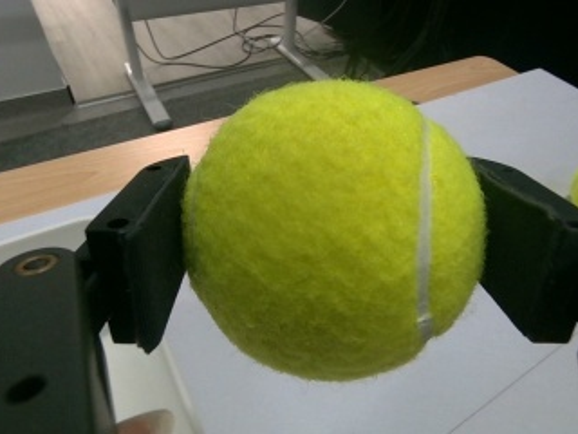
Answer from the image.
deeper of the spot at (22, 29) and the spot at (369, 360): spot at (22, 29)
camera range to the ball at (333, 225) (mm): 70
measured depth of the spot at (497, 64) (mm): 661
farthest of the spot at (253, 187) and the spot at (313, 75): spot at (313, 75)
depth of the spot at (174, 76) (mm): 1845
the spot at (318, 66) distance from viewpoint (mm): 2011
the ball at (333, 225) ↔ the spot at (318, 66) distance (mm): 2097
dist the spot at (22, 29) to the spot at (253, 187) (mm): 1748
